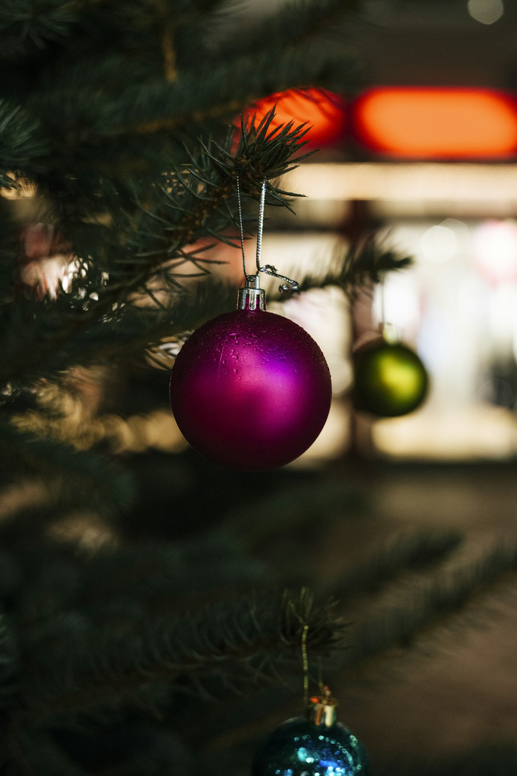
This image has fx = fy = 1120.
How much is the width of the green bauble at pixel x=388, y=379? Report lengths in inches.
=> 2.3 in
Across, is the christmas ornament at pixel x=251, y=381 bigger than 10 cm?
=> nope
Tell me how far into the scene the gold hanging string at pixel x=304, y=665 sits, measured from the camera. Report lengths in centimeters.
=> 55.2 cm
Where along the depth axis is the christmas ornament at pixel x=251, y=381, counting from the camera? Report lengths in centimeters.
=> 50.2 cm
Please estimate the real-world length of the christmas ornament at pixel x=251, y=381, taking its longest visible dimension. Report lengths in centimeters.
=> 13.0 cm
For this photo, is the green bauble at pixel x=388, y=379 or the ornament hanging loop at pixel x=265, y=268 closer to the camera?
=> the ornament hanging loop
